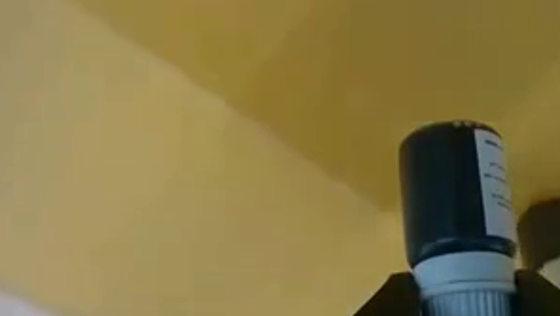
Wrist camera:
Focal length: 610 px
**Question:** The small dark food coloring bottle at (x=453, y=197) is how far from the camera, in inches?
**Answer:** about 3.7 inches

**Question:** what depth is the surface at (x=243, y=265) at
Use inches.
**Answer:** about 7.0 inches

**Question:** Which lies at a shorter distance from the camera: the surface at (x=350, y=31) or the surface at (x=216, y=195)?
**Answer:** the surface at (x=350, y=31)

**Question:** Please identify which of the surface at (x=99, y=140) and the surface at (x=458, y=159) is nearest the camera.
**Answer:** the surface at (x=458, y=159)

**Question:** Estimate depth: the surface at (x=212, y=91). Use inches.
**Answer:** about 6.1 inches

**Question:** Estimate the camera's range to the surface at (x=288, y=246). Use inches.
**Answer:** about 6.8 inches

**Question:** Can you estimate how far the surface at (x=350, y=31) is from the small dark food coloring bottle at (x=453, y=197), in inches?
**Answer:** about 2.3 inches

